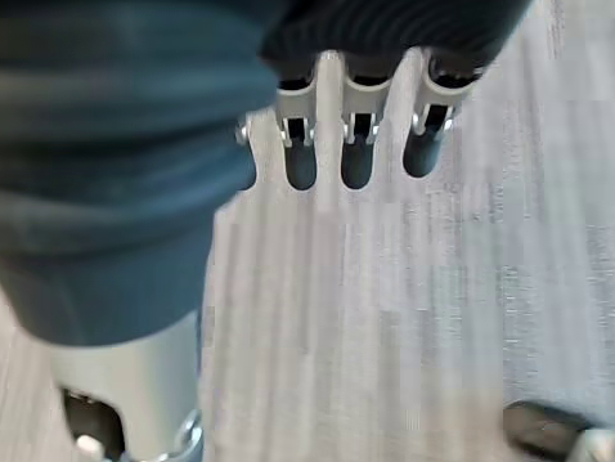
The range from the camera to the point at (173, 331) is 0.061 metres.
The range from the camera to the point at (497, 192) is 0.669 metres.
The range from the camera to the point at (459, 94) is 0.140 metres.
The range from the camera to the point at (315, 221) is 0.799 metres.
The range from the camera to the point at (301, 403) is 0.682 metres.
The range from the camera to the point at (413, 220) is 0.710 metres.
